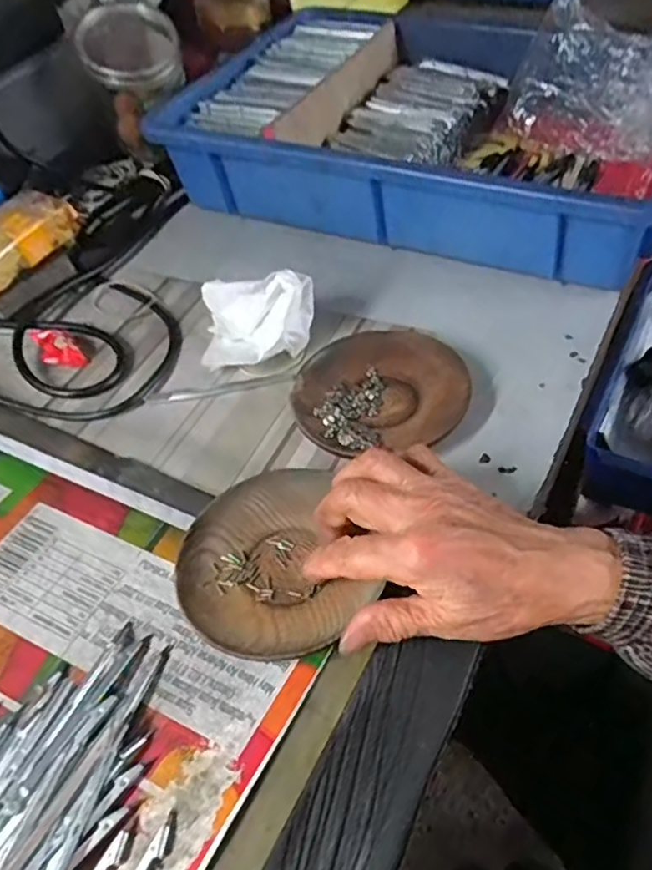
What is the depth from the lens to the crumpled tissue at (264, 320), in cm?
45.4
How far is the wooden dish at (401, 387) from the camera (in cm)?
42.7
